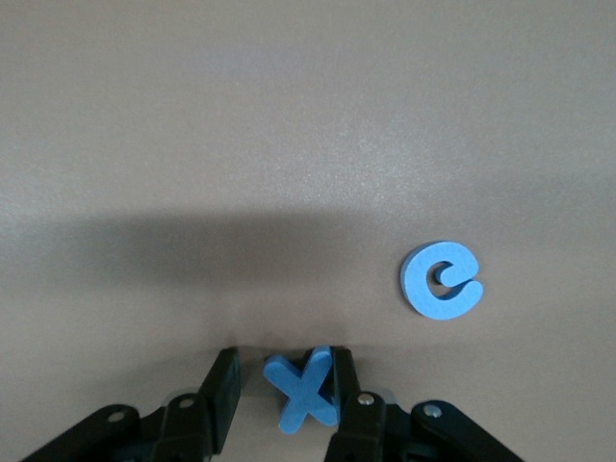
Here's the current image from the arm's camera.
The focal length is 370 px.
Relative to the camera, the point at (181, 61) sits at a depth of 14.6 cm.
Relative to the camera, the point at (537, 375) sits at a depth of 16.0 cm.
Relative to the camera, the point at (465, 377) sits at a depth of 15.9 cm.
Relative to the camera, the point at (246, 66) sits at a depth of 14.7 cm.
